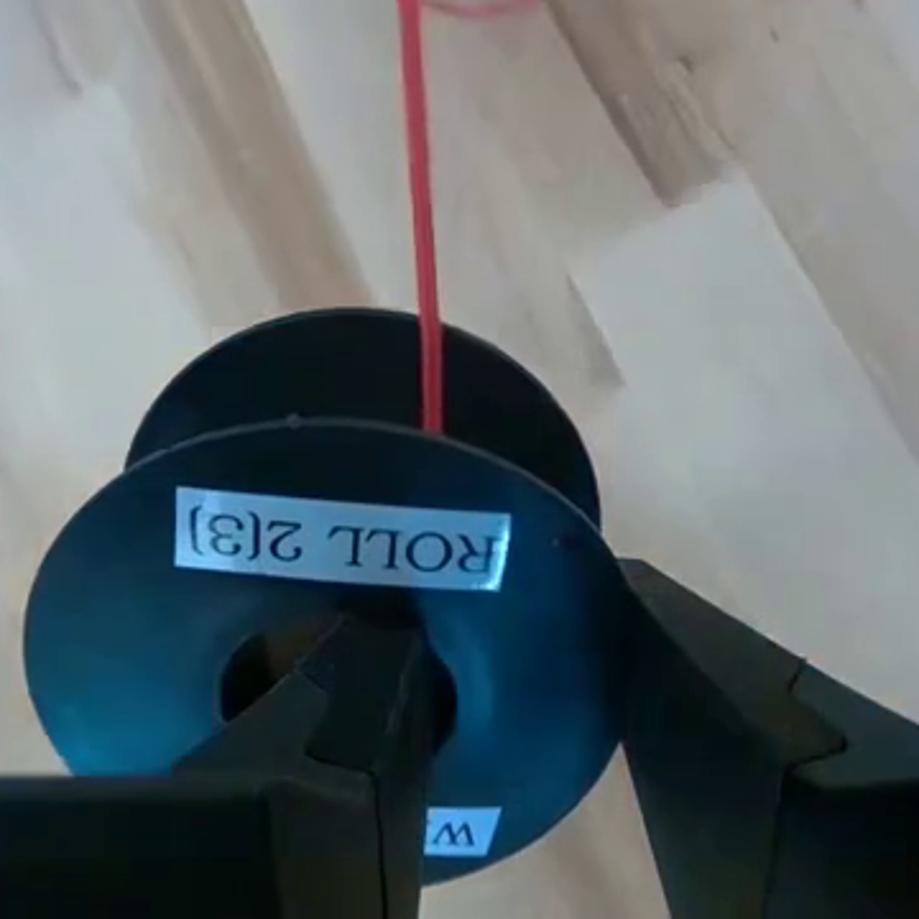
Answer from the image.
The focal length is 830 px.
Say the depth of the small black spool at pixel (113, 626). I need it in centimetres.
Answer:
8.8 cm
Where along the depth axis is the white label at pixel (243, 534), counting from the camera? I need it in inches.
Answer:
3.3 in
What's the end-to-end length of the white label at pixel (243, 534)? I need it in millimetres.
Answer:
34 mm
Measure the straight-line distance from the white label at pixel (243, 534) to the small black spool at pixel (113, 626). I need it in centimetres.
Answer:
1.9 cm
